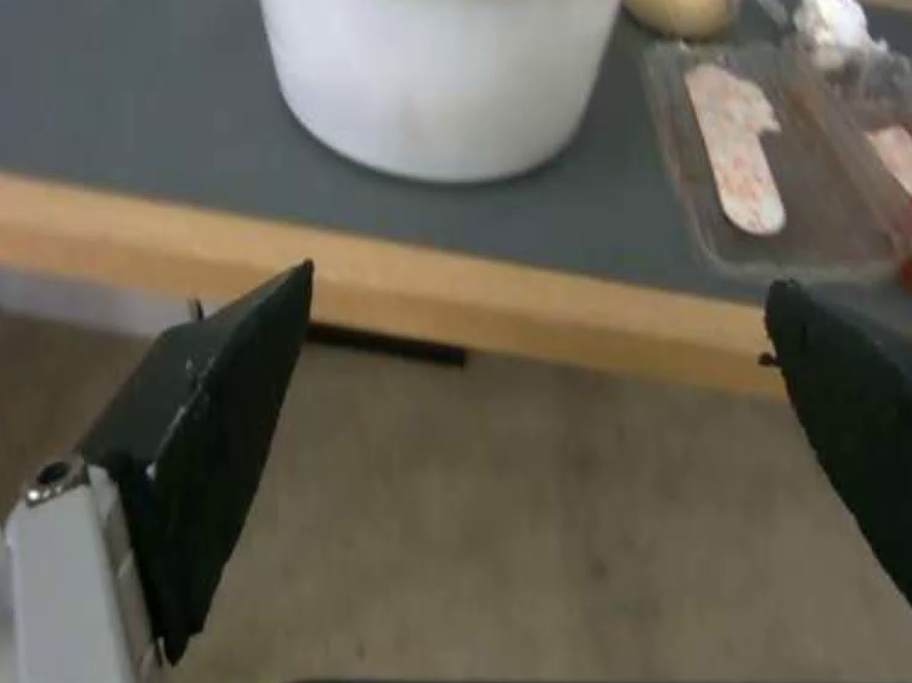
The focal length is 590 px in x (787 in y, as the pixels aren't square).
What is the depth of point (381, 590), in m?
0.977
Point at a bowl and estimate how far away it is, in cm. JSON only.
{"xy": [433, 18], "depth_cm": 24.8}
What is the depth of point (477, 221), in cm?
30.0
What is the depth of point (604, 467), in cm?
118.8
